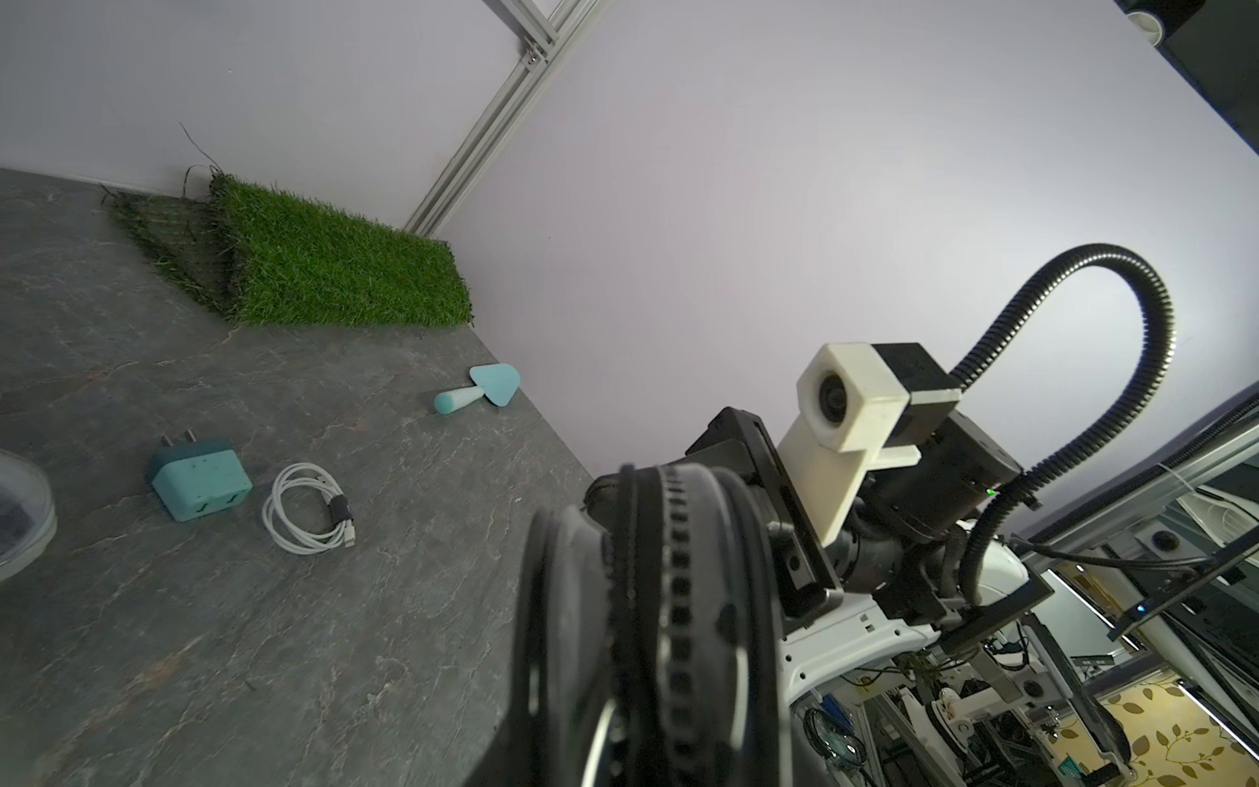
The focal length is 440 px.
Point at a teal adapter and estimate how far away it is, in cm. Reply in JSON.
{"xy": [199, 479], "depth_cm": 30.9}
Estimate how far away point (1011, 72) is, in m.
0.590
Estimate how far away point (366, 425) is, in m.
0.476
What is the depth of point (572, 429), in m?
0.806
